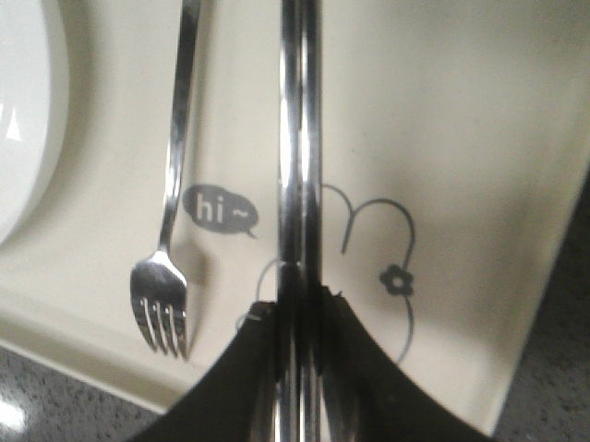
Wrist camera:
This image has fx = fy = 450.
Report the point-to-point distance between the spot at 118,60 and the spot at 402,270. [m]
~0.133 m.
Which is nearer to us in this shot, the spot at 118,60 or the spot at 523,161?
The spot at 523,161.
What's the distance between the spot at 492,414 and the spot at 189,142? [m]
~0.149 m.
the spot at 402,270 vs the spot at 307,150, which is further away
The spot at 402,270.
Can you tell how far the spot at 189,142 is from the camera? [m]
~0.174 m.
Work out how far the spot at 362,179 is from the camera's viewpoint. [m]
~0.161 m.
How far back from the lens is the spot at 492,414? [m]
~0.165 m.
